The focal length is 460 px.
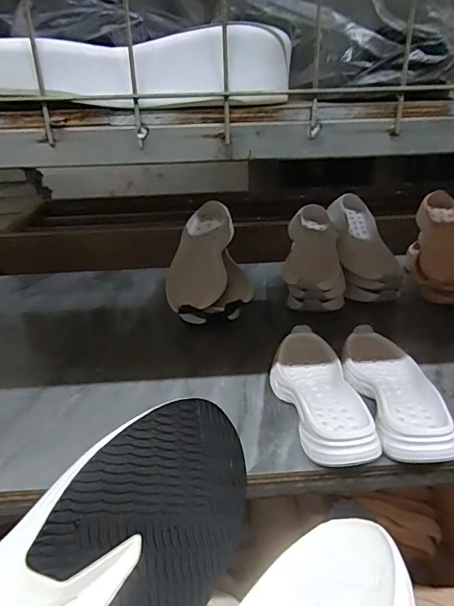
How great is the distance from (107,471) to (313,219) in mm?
783

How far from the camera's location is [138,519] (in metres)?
0.265

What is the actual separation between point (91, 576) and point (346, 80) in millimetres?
372

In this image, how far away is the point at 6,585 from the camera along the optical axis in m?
0.228

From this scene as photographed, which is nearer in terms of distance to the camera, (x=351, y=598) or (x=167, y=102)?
(x=351, y=598)

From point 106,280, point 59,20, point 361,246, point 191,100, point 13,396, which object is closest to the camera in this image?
point 191,100

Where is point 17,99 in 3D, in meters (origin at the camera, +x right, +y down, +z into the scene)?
(-0.157, -0.153, 0.348)

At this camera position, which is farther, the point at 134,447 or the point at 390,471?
the point at 390,471

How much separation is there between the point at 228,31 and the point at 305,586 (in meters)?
0.375

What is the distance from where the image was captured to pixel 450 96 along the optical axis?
380mm

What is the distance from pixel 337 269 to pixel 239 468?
59.1 cm

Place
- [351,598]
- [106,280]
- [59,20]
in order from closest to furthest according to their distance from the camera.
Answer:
1. [351,598]
2. [59,20]
3. [106,280]

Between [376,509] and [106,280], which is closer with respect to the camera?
[106,280]

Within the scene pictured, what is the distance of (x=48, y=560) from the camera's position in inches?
9.33

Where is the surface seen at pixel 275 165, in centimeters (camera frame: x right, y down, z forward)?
(23.1, -65.2, 220.3)

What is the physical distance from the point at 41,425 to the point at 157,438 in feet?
1.281

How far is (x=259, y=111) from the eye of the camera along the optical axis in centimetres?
36.0

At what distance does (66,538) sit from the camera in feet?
0.798

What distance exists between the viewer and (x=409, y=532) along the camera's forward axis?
1188mm

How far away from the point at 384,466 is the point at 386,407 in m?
0.076

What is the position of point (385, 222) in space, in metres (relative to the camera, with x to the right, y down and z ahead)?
(0.597, -0.302, 1.746)

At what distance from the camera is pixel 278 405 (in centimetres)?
64.0

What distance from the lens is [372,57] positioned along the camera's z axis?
345 millimetres
